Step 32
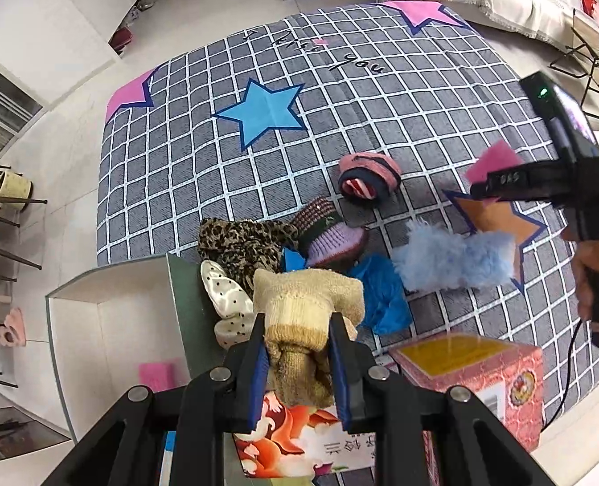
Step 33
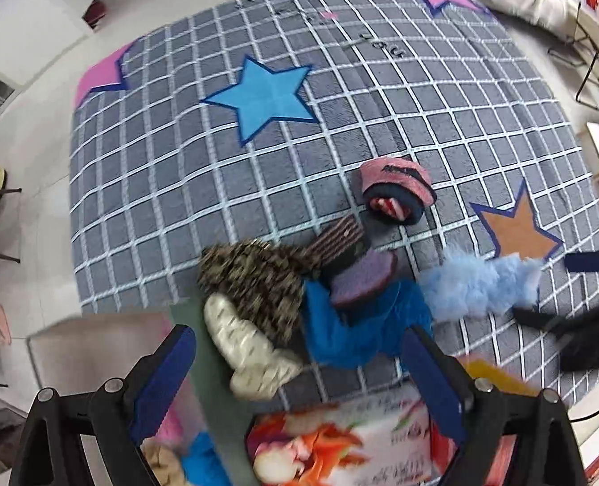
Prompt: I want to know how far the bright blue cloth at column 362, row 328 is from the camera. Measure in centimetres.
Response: ~20.0 centimeters

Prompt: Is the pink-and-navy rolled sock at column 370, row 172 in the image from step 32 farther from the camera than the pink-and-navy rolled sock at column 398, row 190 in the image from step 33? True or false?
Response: True

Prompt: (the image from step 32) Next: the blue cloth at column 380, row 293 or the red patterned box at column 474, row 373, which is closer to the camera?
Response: The red patterned box

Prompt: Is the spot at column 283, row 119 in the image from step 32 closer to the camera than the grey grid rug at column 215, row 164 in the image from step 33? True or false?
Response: False

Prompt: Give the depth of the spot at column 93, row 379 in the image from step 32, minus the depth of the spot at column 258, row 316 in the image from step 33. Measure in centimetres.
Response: 4.5 centimeters

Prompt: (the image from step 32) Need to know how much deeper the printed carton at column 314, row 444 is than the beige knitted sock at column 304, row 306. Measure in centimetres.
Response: ~7.7 centimeters

